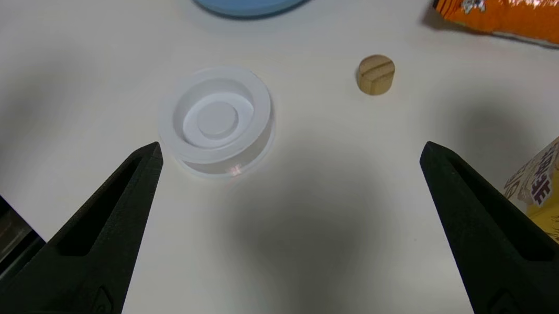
Input: ok so the surface at (253, 100) and the surface at (227, 52), which one is further away from the camera in this shot
Output: The surface at (227, 52) is further away.
Input: How far into the scene is the surface at (187, 107), counting from the camera?
Output: I'd estimate 32.4 centimetres.
Input: Say whether the surface at (333, 6) is located less than 20 centimetres from the camera that shot this.
Output: No.
